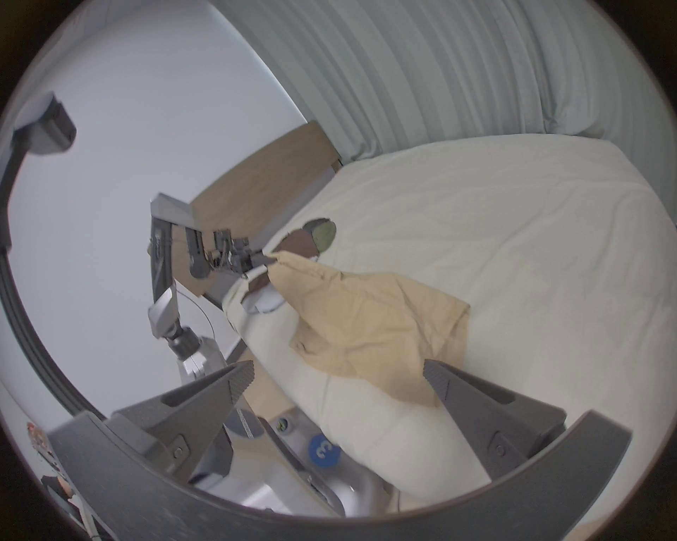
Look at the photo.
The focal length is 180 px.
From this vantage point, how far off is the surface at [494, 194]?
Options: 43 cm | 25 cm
43 cm

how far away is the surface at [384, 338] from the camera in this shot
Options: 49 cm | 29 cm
29 cm

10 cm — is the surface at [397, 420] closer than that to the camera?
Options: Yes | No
No

